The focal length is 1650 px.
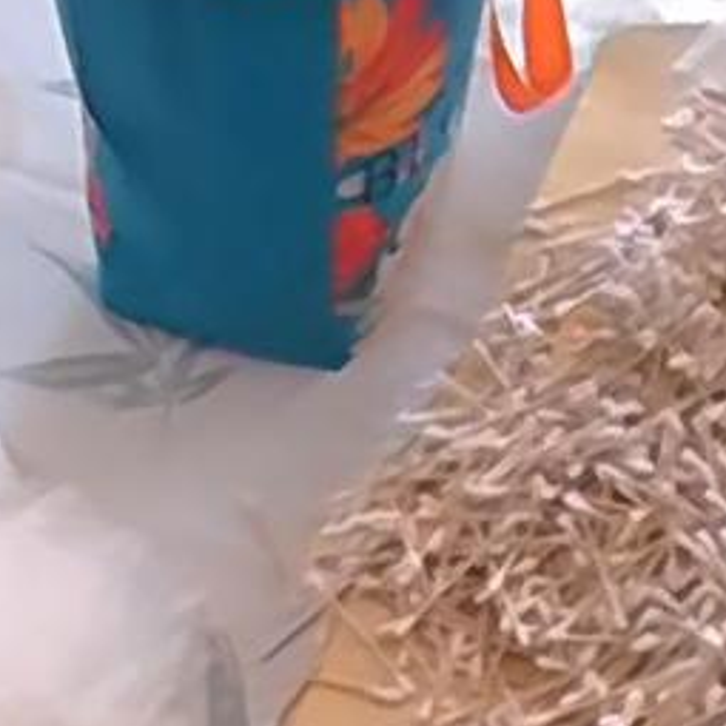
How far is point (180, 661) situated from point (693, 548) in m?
0.236

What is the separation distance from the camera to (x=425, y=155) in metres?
0.795

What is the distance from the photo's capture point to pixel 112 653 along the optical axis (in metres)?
0.729

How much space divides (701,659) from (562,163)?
1.053 ft

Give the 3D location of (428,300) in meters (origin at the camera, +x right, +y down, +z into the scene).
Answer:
(0.036, -0.035, 0.928)

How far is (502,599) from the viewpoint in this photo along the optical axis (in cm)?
68.8

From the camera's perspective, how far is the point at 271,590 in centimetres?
77.8

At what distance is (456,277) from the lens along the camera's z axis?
3.073 feet

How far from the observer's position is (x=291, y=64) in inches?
27.69

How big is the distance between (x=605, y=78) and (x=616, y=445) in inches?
11.43

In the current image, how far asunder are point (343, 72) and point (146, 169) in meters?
0.125

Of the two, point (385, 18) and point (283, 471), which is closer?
point (385, 18)

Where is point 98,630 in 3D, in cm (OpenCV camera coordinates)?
(-11.8, 11.9, 72.9)

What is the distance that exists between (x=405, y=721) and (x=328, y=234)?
0.238m

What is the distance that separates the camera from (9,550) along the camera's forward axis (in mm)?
758

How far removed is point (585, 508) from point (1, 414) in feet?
1.058

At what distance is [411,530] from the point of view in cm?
70.9

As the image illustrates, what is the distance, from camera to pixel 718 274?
71.6 cm

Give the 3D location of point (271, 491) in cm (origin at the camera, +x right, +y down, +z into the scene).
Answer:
(-4.5, 6.3, 80.8)

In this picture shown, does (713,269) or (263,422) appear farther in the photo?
(263,422)
